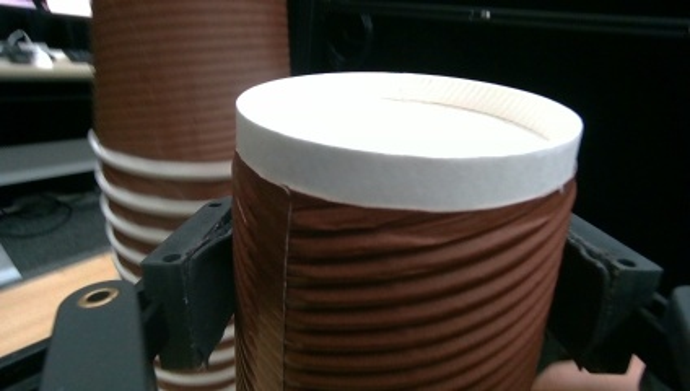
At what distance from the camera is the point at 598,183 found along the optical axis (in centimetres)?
98.8

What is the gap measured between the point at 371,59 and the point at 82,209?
163.5cm

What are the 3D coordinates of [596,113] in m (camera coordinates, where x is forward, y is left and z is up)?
(0.951, -0.682, 0.224)

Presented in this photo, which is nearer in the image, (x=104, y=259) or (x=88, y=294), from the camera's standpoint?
(x=88, y=294)

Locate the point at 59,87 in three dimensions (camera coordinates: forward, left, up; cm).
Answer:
(150.7, 122.9, 46.7)

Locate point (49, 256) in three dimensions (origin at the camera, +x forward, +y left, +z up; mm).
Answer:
(1447, 1221, -251)

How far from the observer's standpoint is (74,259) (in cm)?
144.7

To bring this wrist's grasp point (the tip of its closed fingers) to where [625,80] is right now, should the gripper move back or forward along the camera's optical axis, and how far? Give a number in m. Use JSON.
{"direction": "forward", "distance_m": 0.781}

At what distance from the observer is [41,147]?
1.506 metres

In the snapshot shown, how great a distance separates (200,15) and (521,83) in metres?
1.135

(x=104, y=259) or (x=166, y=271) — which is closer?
(x=166, y=271)

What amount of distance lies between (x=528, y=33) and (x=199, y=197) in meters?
1.155

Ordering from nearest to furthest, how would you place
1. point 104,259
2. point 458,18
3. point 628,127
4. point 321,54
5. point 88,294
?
point 88,294
point 104,259
point 628,127
point 458,18
point 321,54

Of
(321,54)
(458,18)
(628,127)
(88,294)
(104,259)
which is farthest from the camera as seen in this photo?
(321,54)

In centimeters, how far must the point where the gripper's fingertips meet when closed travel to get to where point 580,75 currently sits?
110.5

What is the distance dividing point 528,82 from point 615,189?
0.388m

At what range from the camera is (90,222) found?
5.609 feet

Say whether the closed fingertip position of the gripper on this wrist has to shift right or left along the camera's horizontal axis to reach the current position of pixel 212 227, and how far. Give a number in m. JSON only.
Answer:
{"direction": "left", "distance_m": 0.039}

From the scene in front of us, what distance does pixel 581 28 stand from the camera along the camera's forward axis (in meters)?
0.916

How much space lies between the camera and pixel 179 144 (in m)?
0.132

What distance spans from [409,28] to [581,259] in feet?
4.512

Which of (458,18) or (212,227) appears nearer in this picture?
(212,227)

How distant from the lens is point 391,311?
54 millimetres

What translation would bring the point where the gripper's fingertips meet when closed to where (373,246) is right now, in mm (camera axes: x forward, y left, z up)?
(-62, 5, 0)

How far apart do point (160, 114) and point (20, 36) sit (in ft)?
5.949

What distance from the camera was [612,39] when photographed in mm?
894

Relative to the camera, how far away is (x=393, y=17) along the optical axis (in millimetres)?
1304
